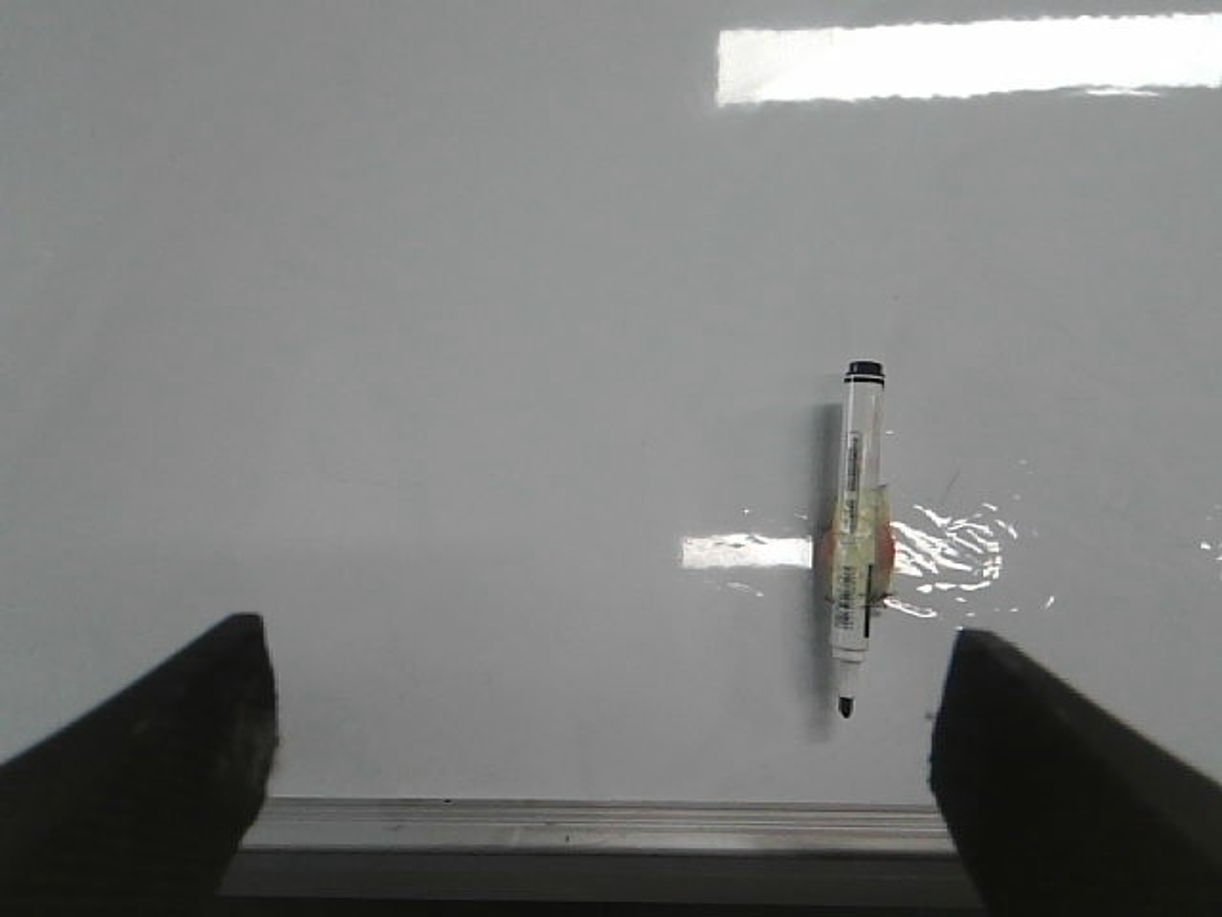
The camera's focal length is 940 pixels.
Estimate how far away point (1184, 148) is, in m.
0.413
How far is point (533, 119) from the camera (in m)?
0.418
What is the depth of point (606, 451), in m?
0.395
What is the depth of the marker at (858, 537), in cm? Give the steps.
Real size ≈ 12.2 cm
Endpoints: (858, 362), (858, 677)
Size in the image = 677 − 362 = 315 px
Depth = focal length × real size / size in the image = 940 × 12.2 / 315 = 36.4 cm
